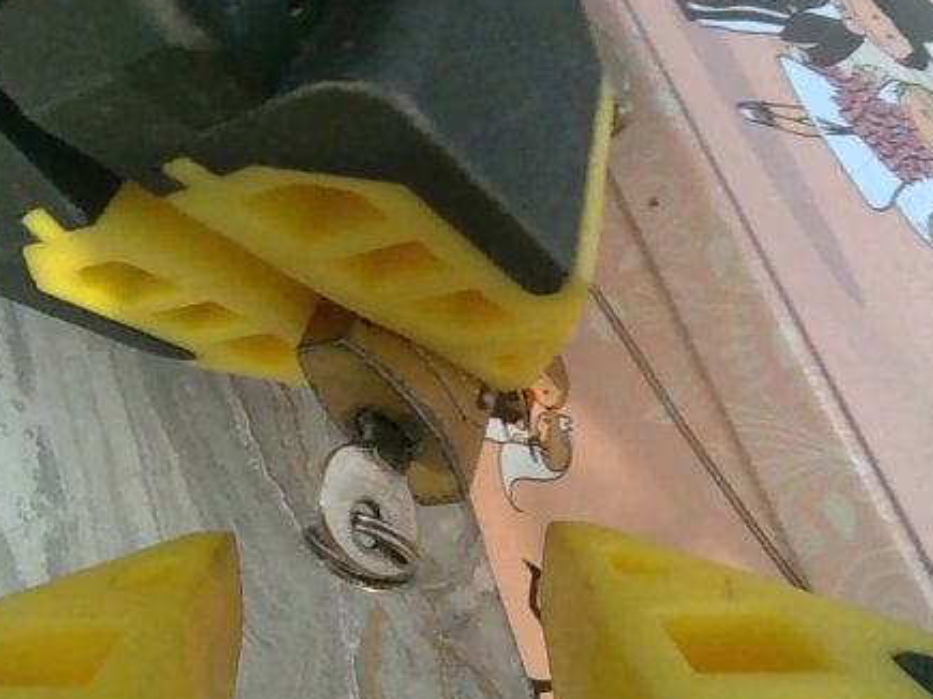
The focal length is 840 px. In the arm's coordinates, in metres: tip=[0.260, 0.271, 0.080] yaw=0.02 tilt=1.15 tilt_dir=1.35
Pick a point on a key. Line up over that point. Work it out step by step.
Key: pixel (365, 513)
Spot straight below the gripper: (367, 584)
Offset right in the image ≈ -0.002 m
Offset up in the image ≈ 0.008 m
Image right, in the arm's axes = (cos(yaw), sin(yaw)) = (cos(0.02), sin(0.02)) = (1.000, 0.020)
Image up, in the arm's axes = (-sin(yaw), cos(yaw)) = (-0.020, 1.000)
Move = offset right × image right + offset up × image up = -0.002 × (1.000, 0.020) + 0.008 × (-0.020, 1.000) = (-0.002, 0.008) m
New position = tip + move = (0.260, 0.271) + (-0.002, 0.008) = (0.258, 0.279) m
Distance to move = √((-0.002)² + 0.008²) = 0.008 m
Lined up to begin with (within 0.02 m)? 0.008 < 0.02, so yes
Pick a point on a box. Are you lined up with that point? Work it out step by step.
Box: pixel (811, 294)
Spot straight below the gripper: (367, 584)
Offset right in the image ≈ 0.059 m
Offset up in the image ≈ 0.041 m
Image right, in the arm's axes = (cos(yaw), sin(yaw)) = (cos(0.02), sin(0.02)) = (1.000, 0.020)
Image up, in the arm's axes = (-sin(yaw), cos(yaw)) = (-0.020, 1.000)
Move = offset right × image right + offset up × image up = 0.059 × (1.000, 0.020) + 0.041 × (-0.020, 1.000) = (0.058, 0.042) m
New position = tip + move = (0.260, 0.271) + (0.058, 0.042) = (0.318, 0.313) m
Distance to move = √(0.058² + 0.042²) = 0.072 m
Lined up (within 0.02 m)? 0.072 ≥ 0.02, so no
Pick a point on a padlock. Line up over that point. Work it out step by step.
Padlock: pixel (415, 402)
Spot straight below the gripper: (367, 584)
Offset right in the image ≈ -0.001 m
Offset up in the image ≈ 0.017 m
Image right, in the arm's axes = (cos(yaw), sin(yaw)) = (cos(0.02), sin(0.02)) = (1.000, 0.020)
Image up, in the arm's axes = (-sin(yaw), cos(yaw)) = (-0.020, 1.000)
Move = offset right × image right + offset up × image up = -0.001 × (1.000, 0.020) + 0.017 × (-0.020, 1.000) = (-0.001, 0.017) m
New position = tip + move = (0.260, 0.271) + (-0.001, 0.017) = (0.259, 0.288) m
Distance to move = √((-0.001)² + 0.017²) = 0.017 m
Lined up to begin with (within 0.02 m)? 0.017 < 0.02, so yes
